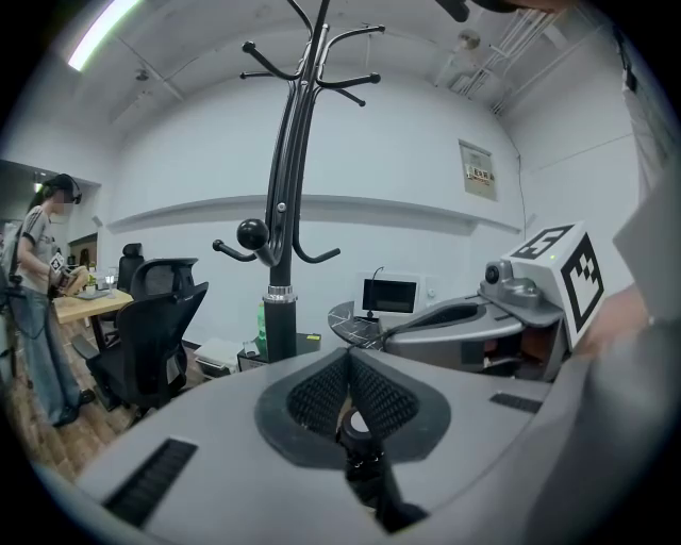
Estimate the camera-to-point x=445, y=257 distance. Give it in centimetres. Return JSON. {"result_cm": 123.4}
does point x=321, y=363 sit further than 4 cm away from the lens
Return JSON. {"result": true}
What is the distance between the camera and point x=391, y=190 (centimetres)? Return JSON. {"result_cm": 106.7}
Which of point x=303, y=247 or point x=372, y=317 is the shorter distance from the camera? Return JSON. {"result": "point x=372, y=317"}
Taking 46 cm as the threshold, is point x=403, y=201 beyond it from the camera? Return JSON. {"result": true}
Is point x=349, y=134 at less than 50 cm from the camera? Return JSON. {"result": false}
